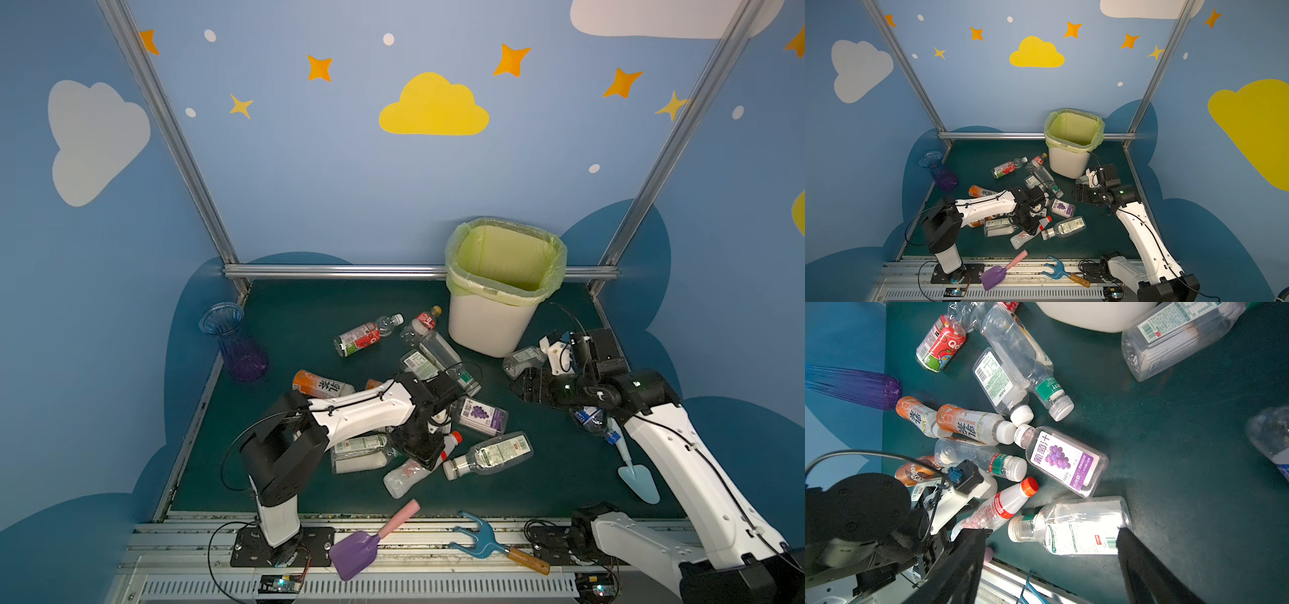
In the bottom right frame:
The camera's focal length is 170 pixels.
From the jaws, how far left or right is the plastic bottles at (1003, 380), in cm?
7.8 centimeters left
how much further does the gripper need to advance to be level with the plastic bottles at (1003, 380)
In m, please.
approx. 0.262 meters
